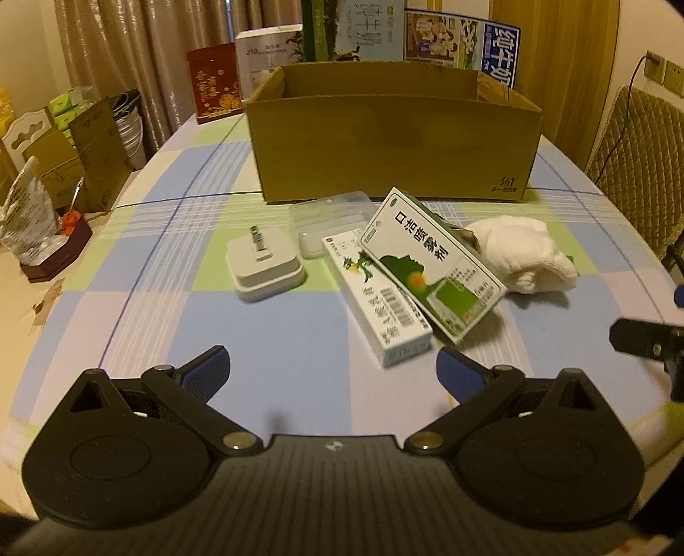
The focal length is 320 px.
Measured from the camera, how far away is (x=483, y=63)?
21.88 inches

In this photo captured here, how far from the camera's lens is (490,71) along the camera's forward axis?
0.566m

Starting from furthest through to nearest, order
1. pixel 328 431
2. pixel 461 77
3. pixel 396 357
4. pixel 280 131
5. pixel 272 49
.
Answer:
pixel 272 49 → pixel 461 77 → pixel 280 131 → pixel 396 357 → pixel 328 431

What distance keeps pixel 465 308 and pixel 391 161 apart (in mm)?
195

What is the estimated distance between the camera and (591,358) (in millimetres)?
205

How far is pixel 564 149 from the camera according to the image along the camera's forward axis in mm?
807

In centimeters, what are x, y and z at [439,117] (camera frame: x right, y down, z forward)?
(11.0, -15.9, 29.2)

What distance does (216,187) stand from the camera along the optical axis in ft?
1.371

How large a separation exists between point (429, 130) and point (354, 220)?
0.128 m

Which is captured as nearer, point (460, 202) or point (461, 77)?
point (460, 202)

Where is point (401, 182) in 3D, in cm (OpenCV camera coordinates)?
(8.0, -10.2, 35.6)

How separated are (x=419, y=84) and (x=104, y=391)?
0.546 m

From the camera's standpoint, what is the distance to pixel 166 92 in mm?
1295

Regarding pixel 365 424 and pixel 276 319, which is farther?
pixel 276 319

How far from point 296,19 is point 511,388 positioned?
163.2 cm

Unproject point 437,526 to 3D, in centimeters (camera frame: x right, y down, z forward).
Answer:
(1.7, 4.1, 3.7)

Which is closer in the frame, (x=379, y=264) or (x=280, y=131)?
(x=379, y=264)

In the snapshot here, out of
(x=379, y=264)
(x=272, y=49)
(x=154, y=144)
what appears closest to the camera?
(x=379, y=264)

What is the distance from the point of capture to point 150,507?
0.036 metres

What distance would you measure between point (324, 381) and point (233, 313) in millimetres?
102

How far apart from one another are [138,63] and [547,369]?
6.064 ft

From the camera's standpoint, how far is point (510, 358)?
21.9 centimetres

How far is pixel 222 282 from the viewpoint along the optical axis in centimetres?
29.2
